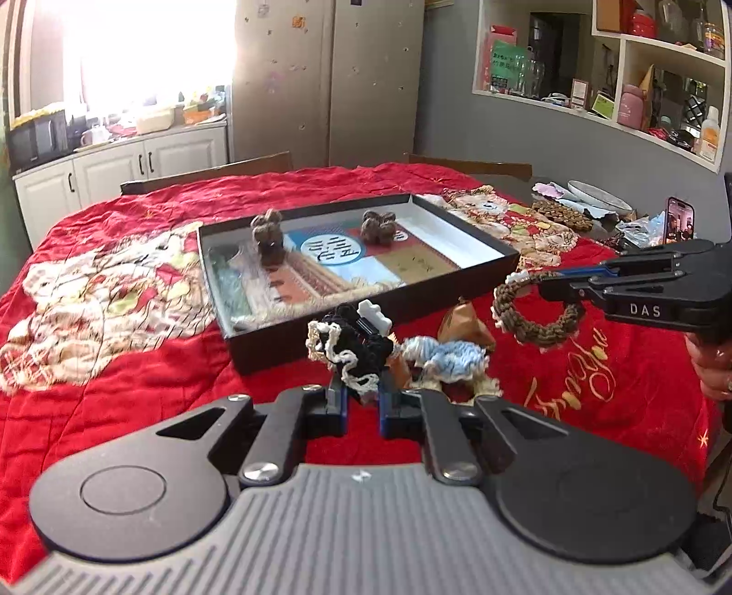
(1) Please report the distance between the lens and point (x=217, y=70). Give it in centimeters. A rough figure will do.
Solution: Around 163 cm.
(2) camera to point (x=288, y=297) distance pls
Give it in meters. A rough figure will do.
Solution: Around 0.32 m.
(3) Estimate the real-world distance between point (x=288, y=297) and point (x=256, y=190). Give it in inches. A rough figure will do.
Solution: Around 14 in.
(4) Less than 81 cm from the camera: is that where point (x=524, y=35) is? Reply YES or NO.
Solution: NO.
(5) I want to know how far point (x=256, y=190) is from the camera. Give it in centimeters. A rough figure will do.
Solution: Around 60 cm.
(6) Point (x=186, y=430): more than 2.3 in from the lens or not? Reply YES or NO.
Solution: YES.
